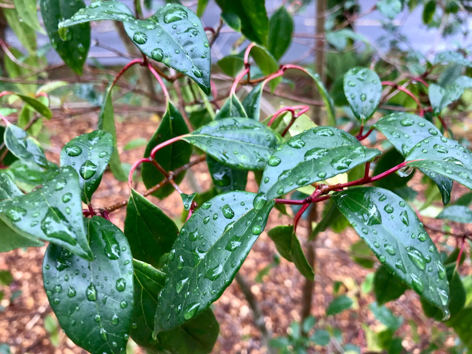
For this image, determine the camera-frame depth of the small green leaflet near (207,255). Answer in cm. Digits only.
15.8
